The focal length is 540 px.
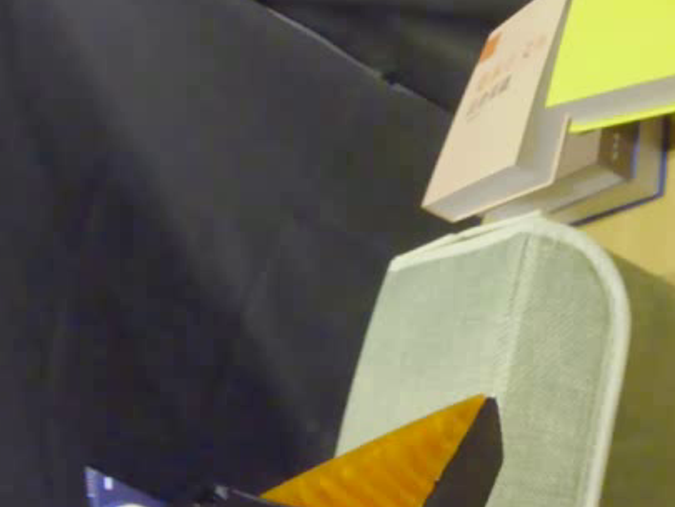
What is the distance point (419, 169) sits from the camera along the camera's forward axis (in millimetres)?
953

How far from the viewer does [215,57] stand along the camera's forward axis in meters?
0.915

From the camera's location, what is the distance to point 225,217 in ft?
3.226

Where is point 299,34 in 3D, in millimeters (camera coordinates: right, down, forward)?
(-104, -426, 903)

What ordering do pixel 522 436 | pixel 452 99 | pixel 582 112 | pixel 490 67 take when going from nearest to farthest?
pixel 522 436
pixel 582 112
pixel 490 67
pixel 452 99

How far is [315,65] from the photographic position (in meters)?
0.917

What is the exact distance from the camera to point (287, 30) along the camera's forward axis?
902mm

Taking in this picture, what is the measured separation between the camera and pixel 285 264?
39.18 inches

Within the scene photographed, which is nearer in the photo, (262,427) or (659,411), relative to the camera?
(659,411)

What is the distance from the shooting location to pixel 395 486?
0.111m

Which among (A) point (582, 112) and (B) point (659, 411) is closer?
(B) point (659, 411)

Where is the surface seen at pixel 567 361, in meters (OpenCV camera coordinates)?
(0.090, 0.052, 0.202)

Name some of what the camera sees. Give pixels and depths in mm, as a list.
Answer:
- grey-green fabric storage box (564, 416): 195 mm

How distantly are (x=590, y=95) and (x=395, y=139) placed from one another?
0.621m

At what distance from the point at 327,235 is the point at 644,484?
0.809 metres

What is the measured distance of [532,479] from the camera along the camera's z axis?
0.619 ft

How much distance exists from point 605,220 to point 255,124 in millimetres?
686

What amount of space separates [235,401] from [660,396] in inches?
36.96
